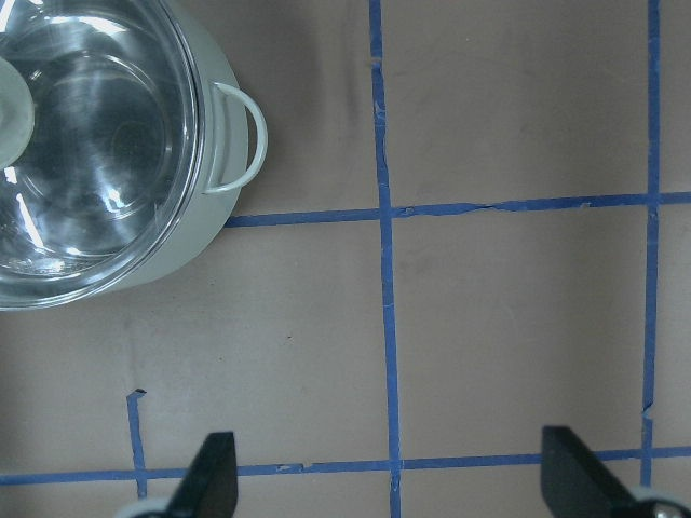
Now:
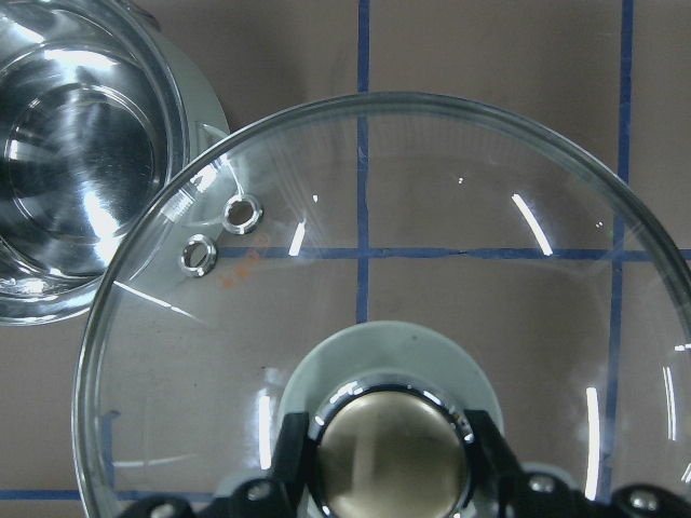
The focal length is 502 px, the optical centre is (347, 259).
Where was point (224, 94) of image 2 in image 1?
[231, 55]
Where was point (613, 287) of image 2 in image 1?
[647, 233]
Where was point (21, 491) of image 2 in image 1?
[55, 474]
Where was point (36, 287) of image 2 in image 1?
[54, 267]
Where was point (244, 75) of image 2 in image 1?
[251, 33]
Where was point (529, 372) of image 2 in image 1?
[562, 326]
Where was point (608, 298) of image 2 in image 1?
[642, 245]
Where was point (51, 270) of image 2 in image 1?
[67, 249]
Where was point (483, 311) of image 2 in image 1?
[512, 266]
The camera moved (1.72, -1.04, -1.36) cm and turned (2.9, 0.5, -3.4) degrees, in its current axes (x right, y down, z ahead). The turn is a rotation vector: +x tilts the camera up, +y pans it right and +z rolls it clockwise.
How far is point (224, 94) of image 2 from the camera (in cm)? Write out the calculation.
In image 1: (231, 55)
Lens distortion: small
Without the rotation = (231, 55) rotated by (-2.9, -0.5, 3.4) degrees = (240, 77)
Parallax in y = 77 − 94 = -17 px
Pixels from centre = 77 − 259 = -182 px
Depth = (focal length × move down − pixels from centre × move ahead) / parallax = (502 × (-1.04) − (-182) × (-1.36)) / (-17) = (-522.08 − 247.52) / (-17) = -769.6 / (-17) = 45.3 cm
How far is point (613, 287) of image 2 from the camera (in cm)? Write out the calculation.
In image 1: (647, 233)
Lens distortion: small
Without the rotation = (647, 233) rotated by (-2.9, -0.5, 3.4) degrees = (641, 276)
Parallax in x = 641 − 613 = 28 px
Pixels from centre = 641 − 347 = 294 px
Depth = (focal length × move right − pixels from centre × move ahead) / parallax = (502 × 1.72 − 294 × (-1.36)) / 28 = (863.44 − (-399.84)) / 28 = 1263.28 / 28 = 45.1 cm
